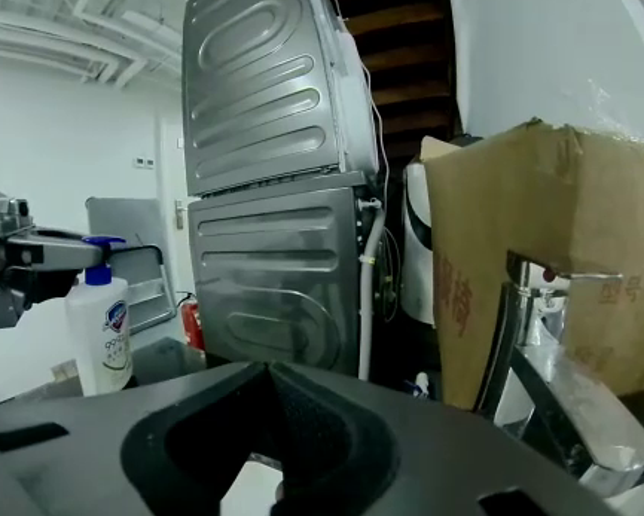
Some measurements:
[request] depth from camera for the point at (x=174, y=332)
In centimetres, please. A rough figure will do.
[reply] 153
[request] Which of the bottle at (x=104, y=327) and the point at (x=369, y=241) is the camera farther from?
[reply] point at (x=369, y=241)
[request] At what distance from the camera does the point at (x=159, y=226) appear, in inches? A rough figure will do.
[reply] 63
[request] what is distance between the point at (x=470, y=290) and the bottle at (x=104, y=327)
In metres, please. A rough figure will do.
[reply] 0.47
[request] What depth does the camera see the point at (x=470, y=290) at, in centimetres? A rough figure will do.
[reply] 31
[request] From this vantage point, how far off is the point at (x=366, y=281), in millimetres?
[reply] 497
